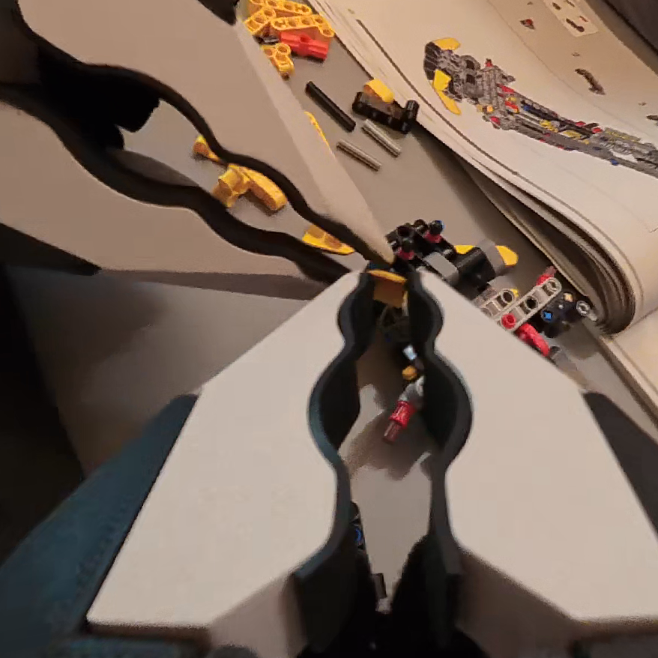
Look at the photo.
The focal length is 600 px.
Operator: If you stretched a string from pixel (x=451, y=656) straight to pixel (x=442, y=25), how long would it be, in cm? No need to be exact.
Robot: 33 cm
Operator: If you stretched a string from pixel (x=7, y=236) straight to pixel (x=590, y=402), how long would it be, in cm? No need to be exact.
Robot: 12 cm
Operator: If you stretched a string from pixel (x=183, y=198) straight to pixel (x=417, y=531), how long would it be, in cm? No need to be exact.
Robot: 14 cm
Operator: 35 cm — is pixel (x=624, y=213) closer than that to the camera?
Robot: yes
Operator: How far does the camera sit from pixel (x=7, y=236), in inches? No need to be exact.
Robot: 5 in
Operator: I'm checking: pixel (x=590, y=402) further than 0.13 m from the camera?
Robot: no
